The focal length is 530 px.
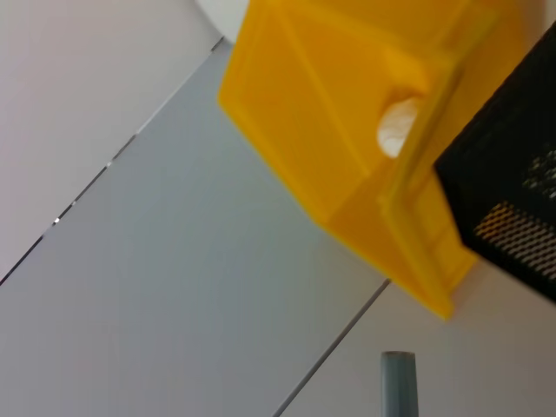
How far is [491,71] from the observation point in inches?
10.05

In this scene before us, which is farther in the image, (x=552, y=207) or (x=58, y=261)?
(x=58, y=261)

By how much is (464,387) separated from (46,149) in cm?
52.0

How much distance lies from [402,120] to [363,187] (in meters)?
0.082

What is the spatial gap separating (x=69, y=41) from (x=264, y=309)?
1.244 ft

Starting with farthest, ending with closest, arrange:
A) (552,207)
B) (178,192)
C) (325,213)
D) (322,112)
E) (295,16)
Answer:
(178,192)
(325,213)
(322,112)
(295,16)
(552,207)

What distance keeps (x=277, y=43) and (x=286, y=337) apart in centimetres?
24.0

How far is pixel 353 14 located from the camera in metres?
0.263

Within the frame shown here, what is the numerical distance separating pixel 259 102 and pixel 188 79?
384 millimetres

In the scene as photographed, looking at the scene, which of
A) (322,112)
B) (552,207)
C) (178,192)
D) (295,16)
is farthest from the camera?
(178,192)

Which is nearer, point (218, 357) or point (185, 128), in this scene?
point (218, 357)

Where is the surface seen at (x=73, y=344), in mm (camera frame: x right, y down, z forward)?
(-209, 141, 562)

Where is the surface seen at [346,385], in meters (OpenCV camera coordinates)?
(0.056, 0.132, 0.402)

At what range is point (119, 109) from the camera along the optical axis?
0.666m

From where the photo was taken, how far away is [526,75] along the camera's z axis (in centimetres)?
18.6

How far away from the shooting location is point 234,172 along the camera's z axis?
572 millimetres

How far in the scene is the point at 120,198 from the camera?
64.5cm

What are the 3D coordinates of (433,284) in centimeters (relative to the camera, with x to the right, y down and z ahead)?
(10.3, 4.7, 33.9)

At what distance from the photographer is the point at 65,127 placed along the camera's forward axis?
63.7 cm

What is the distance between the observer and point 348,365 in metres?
0.408

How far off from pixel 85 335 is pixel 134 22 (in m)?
0.363

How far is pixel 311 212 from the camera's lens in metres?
0.445

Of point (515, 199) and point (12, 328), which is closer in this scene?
point (515, 199)
